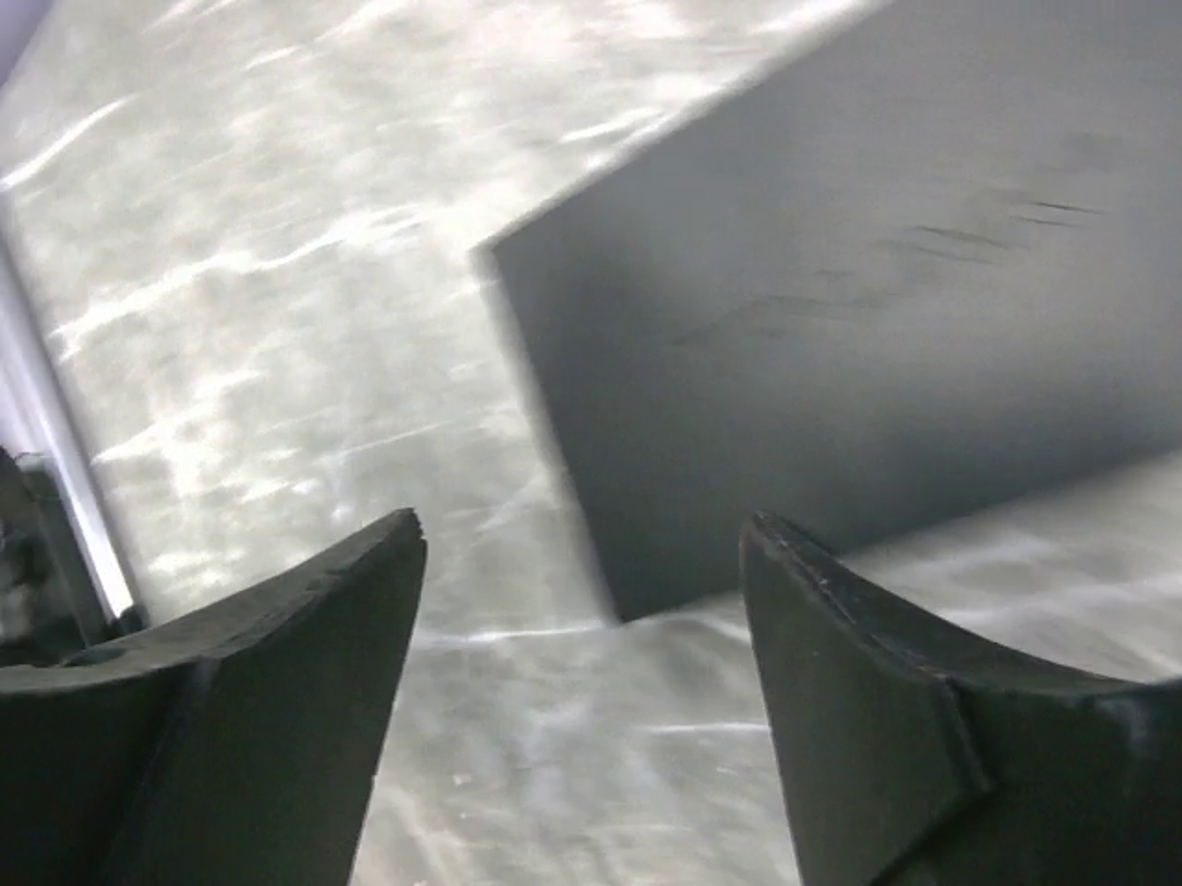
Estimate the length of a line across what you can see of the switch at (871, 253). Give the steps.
Physical size ≈ 11.1 cm
Opposite edges: (808, 55), (956, 515)
Size in pixels = √((956 − 808)² + (515 − 55)²) = 483 px
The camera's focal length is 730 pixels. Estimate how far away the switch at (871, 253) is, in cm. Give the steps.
Distance = focal length × physical size ÷ size in pixels = 730 × 11.1 ÷ 483 = 16.8 cm
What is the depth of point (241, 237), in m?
0.261
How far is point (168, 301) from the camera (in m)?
0.282
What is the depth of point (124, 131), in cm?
29.0
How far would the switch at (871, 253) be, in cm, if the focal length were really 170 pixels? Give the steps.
Distance = focal length × physical size ÷ size in pixels = 170 × 11.1 ÷ 483 = 3.9 cm
